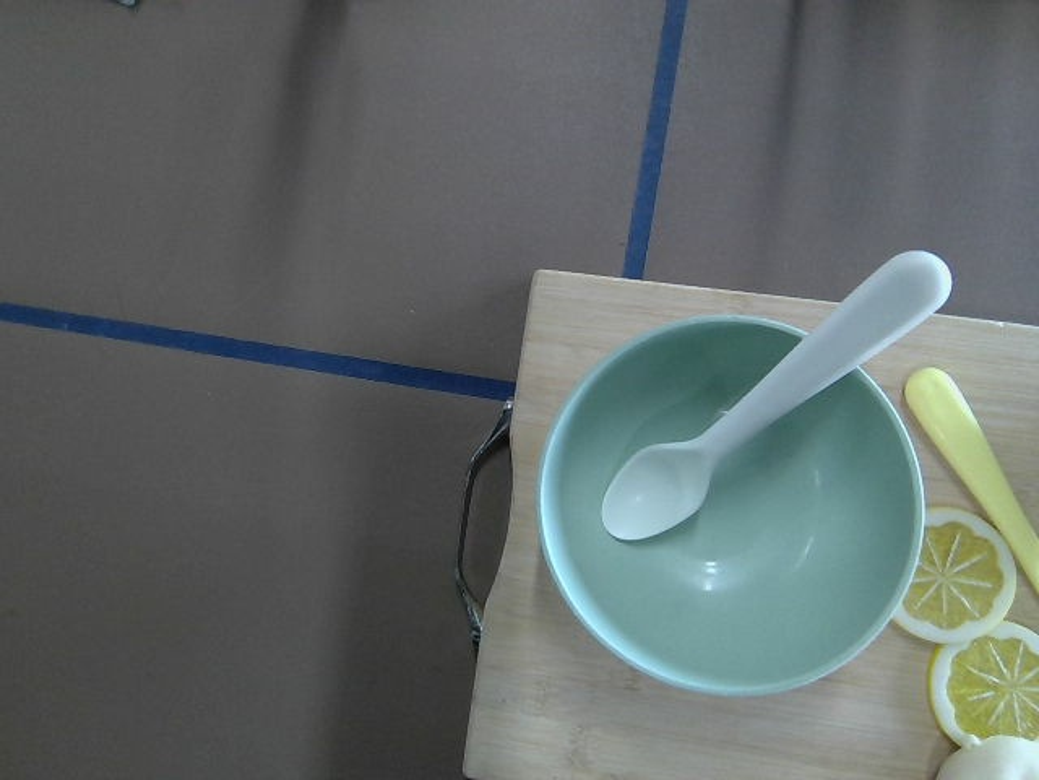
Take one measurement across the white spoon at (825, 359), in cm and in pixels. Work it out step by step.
Real size ≈ 16.0 cm
Endpoints: (605, 528), (946, 268)
Size in the image = √((946 - 605)² + (528 - 268)²) = 429 px
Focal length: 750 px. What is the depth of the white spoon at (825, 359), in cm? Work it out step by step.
Distance = focal length × real size / size in the image = 750 × 16.0 / 429 = 28.0 cm
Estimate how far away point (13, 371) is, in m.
0.396
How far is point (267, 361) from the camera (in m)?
0.382
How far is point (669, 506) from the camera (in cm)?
31.1
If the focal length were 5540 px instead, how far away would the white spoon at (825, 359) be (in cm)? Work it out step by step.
Distance = focal length × real size / size in the image = 5540 × 16.0 / 429 = 206.6 cm
